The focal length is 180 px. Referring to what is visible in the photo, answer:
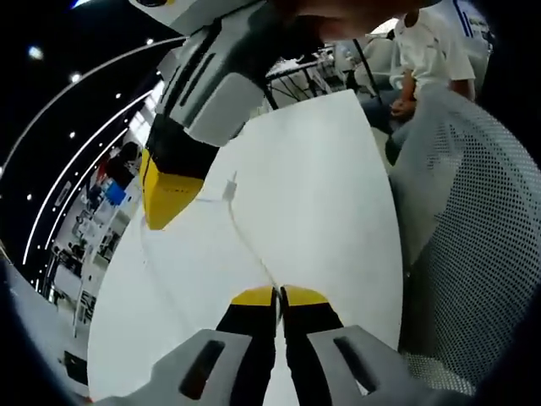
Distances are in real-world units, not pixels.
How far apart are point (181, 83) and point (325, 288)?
238mm

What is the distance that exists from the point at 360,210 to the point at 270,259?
0.492 ft

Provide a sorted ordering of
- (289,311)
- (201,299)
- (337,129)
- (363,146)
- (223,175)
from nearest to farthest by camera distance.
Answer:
(289,311), (201,299), (363,146), (337,129), (223,175)

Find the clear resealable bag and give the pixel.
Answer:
(230, 190)

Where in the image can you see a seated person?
[423, 51]

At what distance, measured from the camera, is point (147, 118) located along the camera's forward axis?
4.207m

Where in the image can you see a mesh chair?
(482, 254)

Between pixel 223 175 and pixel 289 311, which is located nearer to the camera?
pixel 289 311

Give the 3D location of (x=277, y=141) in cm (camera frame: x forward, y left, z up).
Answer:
(48.8, -0.7, 17.8)

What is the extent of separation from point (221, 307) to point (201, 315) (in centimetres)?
4.8

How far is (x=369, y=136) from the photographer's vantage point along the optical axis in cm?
32.8

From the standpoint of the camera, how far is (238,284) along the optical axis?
0.252m

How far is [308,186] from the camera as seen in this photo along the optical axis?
1.047 feet

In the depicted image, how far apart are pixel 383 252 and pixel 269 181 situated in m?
0.268

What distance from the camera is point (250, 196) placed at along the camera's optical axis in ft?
1.243

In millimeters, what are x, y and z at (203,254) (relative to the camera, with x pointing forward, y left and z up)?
(333, 145, -101)

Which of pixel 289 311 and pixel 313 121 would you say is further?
pixel 313 121

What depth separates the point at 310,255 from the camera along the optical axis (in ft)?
0.768

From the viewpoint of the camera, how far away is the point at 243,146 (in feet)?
1.903

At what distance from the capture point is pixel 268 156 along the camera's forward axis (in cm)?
45.3
